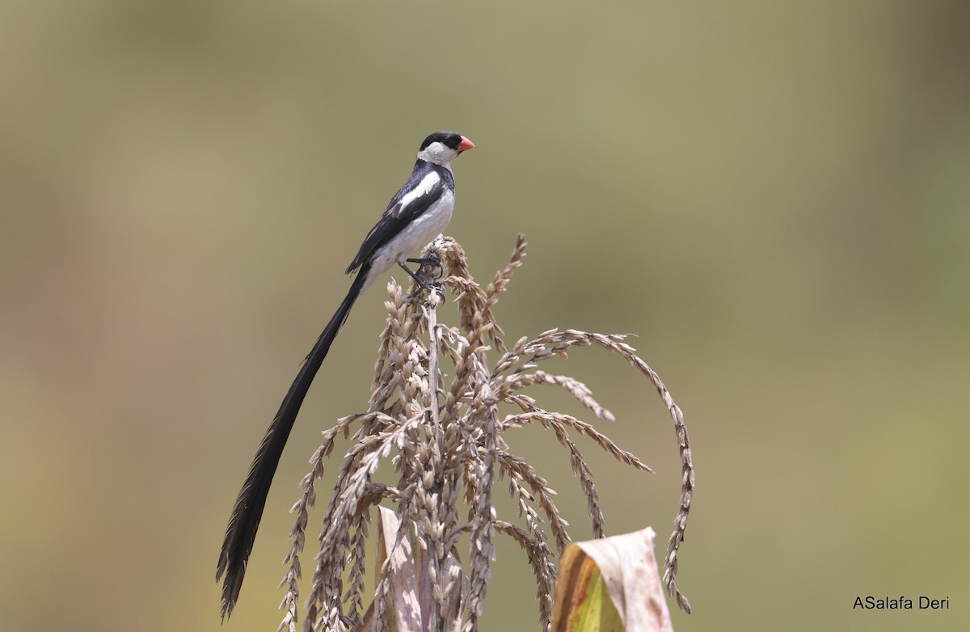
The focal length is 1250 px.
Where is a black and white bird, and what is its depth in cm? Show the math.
Position in the image: (370, 260)
Opposite edges: (223, 617), (452, 132)
Span in pixels = √((452 − 223)² + (617 − 132)²) = 536 px
Physical span ≈ 28.0 cm
Distance = focal length × physical span ÷ span in pixels = 1250 × 28.0 ÷ 536 = 65.3 cm
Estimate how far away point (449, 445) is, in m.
0.471
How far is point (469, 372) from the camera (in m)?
0.478
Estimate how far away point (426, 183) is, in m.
0.682
